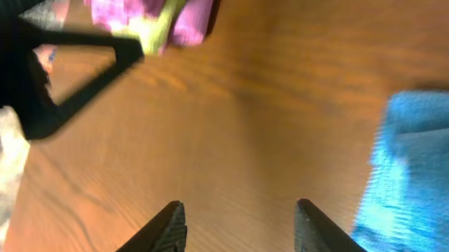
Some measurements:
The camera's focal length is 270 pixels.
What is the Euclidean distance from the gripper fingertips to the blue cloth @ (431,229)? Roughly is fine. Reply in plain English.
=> The distance from the fingertips to the blue cloth @ (431,229) is 0.10 metres.
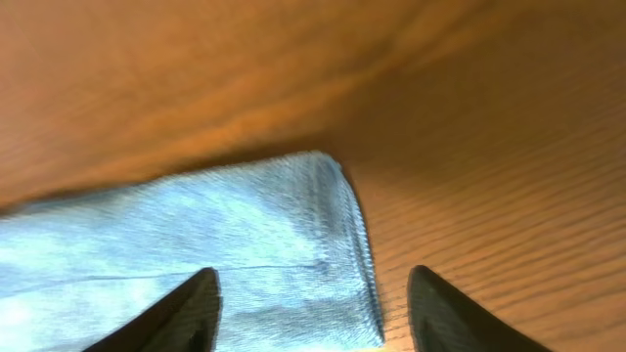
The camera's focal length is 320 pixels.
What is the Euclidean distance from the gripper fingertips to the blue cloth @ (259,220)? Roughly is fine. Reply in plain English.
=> The distance from the fingertips to the blue cloth @ (259,220) is 0.09 metres.
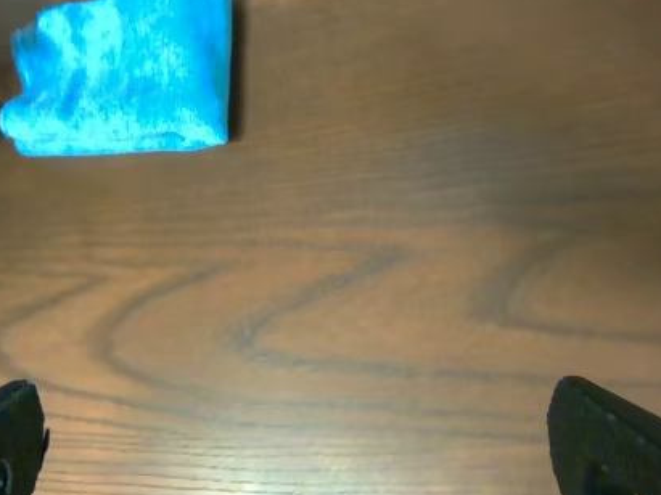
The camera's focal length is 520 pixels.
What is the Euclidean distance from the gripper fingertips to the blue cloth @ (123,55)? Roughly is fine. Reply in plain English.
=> The distance from the fingertips to the blue cloth @ (123,55) is 0.30 metres.
